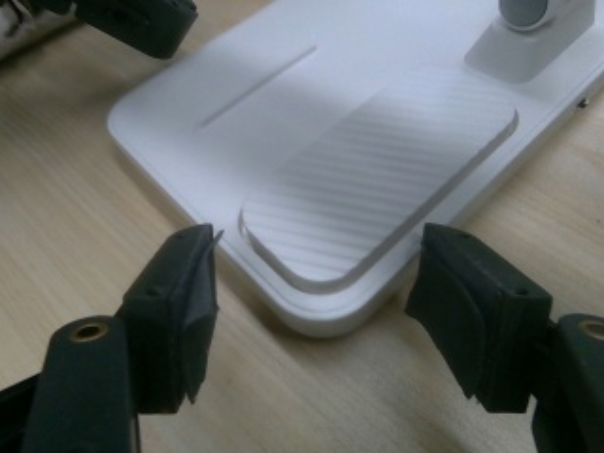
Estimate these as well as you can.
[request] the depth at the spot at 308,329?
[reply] Around 10.8 cm.
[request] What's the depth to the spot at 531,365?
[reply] Around 7.0 cm.
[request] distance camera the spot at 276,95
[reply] Around 14.6 cm.
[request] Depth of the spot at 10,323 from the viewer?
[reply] Around 12.5 cm.
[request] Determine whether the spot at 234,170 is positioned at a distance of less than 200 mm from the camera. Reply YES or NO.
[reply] YES.
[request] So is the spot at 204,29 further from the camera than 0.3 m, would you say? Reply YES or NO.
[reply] NO.
